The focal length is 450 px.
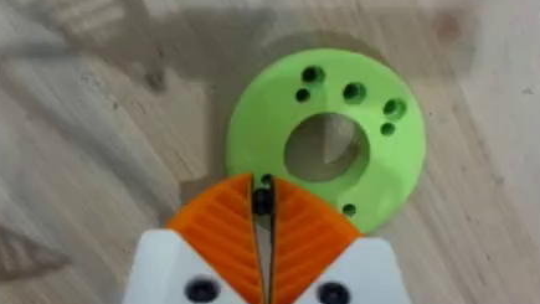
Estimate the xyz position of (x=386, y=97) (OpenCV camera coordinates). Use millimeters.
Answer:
(49, -23, 193)

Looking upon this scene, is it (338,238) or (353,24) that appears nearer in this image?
(338,238)

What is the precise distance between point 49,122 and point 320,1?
0.134m

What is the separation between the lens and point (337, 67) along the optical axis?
191 millimetres

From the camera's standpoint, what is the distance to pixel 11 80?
0.653 ft

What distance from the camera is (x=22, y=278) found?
0.736 feet

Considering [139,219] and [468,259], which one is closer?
[139,219]

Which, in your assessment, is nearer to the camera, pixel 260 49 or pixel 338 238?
pixel 338 238

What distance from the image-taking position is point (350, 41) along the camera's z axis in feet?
0.682

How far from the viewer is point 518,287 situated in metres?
0.250

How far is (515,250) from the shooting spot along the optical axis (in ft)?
0.800

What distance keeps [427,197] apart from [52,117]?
18.5 centimetres

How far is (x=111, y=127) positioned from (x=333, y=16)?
112 mm

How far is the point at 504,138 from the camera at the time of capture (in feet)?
0.744

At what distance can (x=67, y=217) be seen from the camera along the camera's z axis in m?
0.218

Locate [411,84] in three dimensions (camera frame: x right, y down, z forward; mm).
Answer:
(66, -31, 216)
